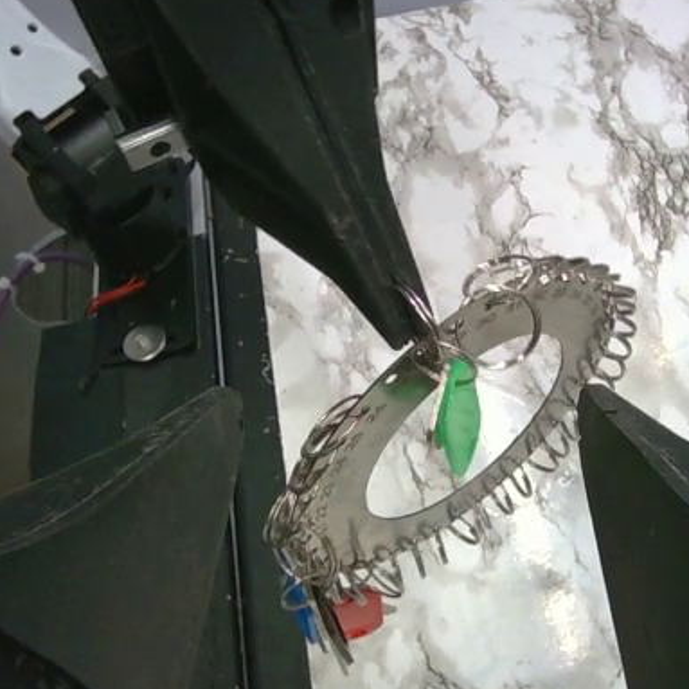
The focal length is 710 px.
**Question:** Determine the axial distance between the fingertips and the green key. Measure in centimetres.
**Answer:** The green key: 1.7 centimeters.

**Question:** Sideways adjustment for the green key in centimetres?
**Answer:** That's 1.3 centimeters to the right.

